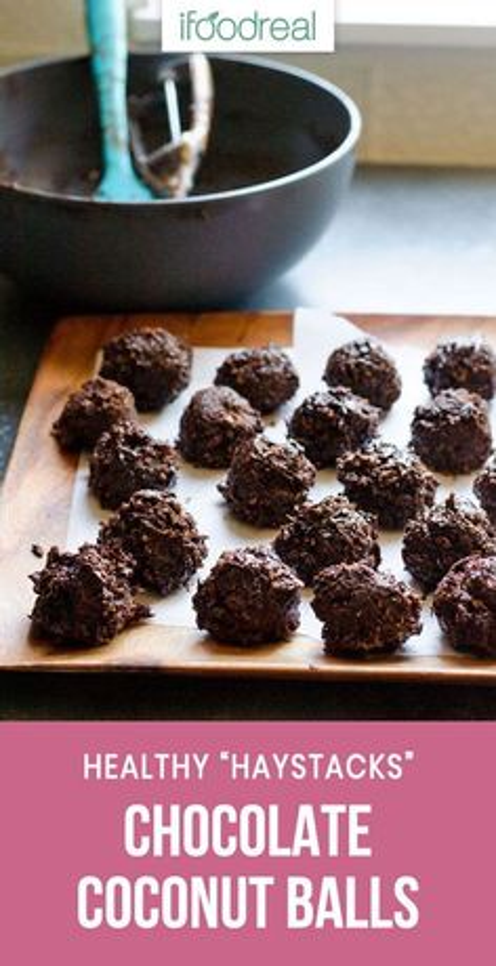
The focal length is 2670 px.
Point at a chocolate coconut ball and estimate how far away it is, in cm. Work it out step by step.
Pixel: (85, 597)
Opposite edges: (32, 616), (131, 576)
Apparent size = √((131 − 32)² + (616 − 576)²) = 107 px
Physical size ≈ 3.7 cm
Depth = focal length × physical size / apparent size = 2670 × 3.7 / 107 = 92.3 cm
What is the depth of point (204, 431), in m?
1.051
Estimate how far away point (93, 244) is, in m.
1.118
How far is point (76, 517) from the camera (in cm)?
101.4
